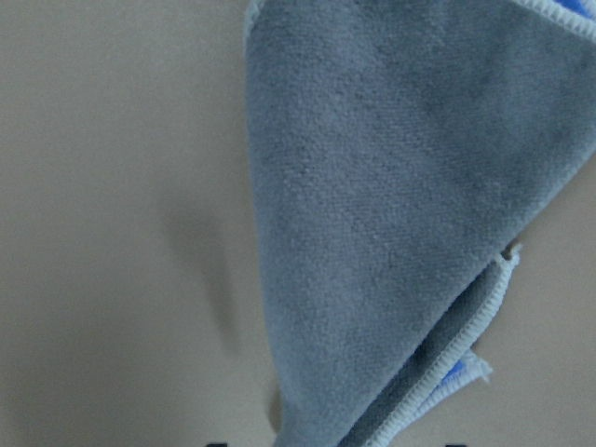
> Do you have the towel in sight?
Yes.
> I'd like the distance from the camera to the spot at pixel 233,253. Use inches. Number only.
7.3
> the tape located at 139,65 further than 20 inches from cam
Not in the image.
